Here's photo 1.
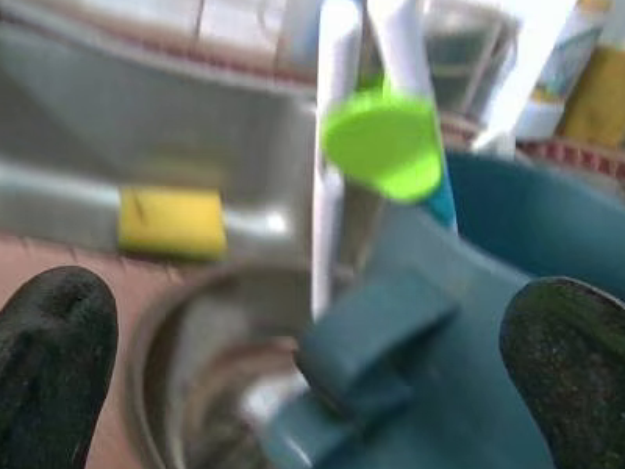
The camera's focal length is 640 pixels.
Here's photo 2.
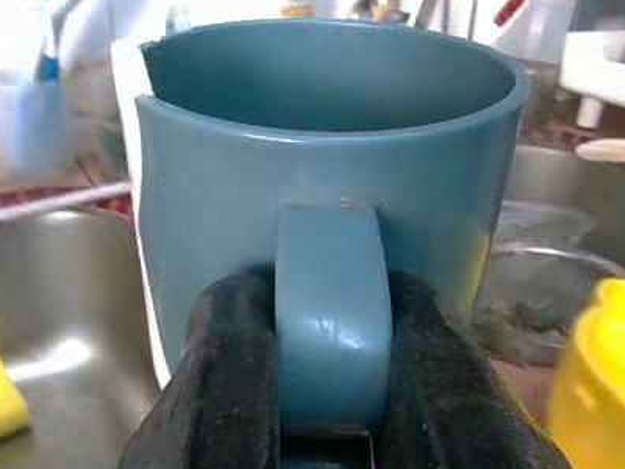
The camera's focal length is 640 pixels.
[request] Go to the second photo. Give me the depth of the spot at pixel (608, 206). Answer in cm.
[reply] 67.5
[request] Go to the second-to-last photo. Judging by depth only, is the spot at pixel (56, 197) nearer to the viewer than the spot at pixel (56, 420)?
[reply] No.
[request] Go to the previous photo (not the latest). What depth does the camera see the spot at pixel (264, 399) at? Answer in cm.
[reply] 20.6
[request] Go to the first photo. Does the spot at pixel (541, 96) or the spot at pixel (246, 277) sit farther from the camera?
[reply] spot at pixel (541, 96)
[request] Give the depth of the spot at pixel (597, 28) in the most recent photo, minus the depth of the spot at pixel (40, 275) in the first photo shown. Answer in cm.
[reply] 65.7
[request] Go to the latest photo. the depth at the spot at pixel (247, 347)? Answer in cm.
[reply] 7.3
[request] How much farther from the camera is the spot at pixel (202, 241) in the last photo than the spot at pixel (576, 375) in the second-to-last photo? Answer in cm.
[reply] 2.3
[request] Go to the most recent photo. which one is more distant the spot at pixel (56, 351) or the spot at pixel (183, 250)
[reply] spot at pixel (56, 351)
